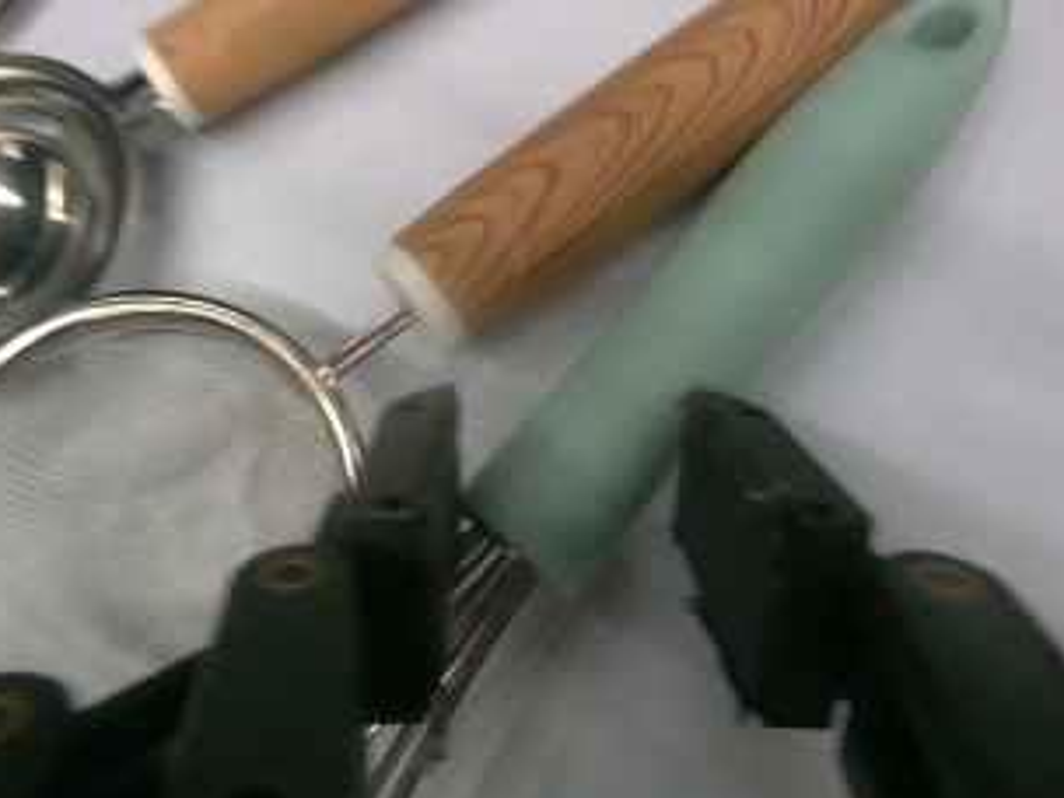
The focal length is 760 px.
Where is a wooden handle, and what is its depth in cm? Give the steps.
Pixel: (635, 148)
Edge pixels: (602, 81), (684, 195)
Span in the image = √((684 − 602)² + (195 − 81)²) = 140 px
Real span ≈ 2.3 cm
Depth = focal length × real span / span in the image = 760 × 2.3 / 140 = 12.5 cm
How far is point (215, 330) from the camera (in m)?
0.120
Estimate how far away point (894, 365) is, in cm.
12.9
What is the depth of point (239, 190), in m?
0.154
